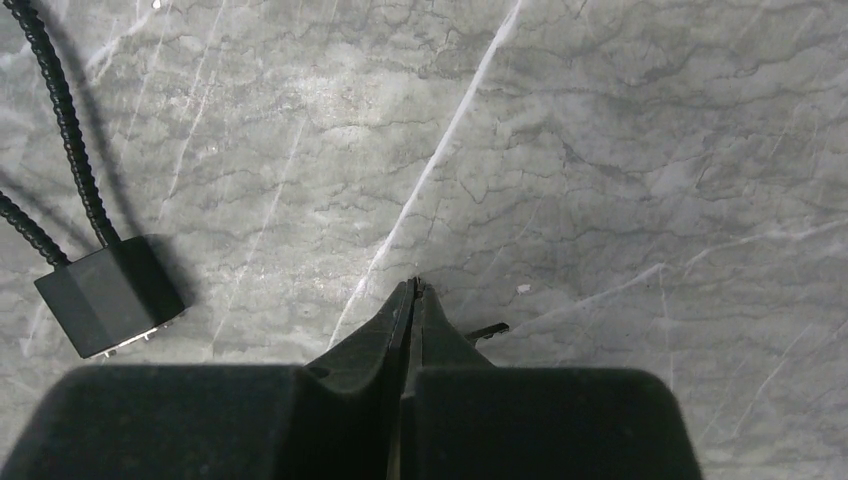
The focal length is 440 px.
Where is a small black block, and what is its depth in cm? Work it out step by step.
Position in the image: (110, 295)
Endpoints: (90, 255), (131, 338)
Span in pixels = √((131 - 90)² + (338 - 255)²) = 93 px
Real span ≈ 3.0 cm
Depth = focal length · real span / span in pixels = 440 · 3.0 / 93 = 14.2 cm
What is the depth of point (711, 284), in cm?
14.6
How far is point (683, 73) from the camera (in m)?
0.129
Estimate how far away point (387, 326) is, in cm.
10.1
